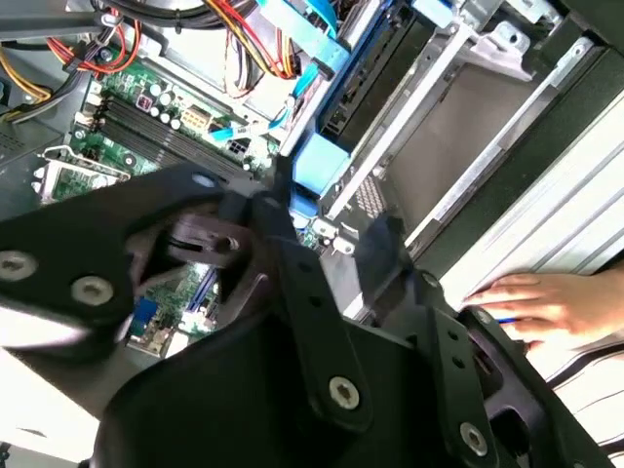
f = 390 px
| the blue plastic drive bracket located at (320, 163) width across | 2.3 centimetres |
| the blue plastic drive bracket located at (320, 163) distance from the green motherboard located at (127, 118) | 20.3 centimetres |
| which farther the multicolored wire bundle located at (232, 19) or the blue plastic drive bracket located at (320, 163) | The multicolored wire bundle |
